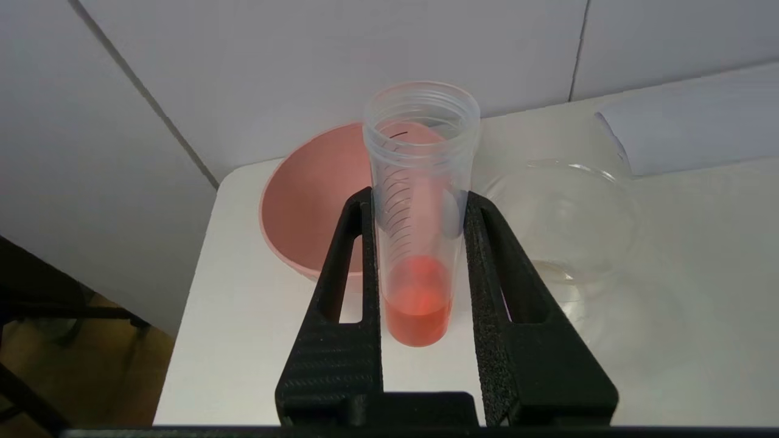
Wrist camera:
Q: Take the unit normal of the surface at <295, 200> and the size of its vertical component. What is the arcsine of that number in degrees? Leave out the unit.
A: 21
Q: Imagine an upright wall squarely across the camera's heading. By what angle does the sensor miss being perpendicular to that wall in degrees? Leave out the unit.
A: 38
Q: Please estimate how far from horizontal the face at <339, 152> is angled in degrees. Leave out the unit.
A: 66
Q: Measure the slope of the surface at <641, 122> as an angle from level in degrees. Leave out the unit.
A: 2
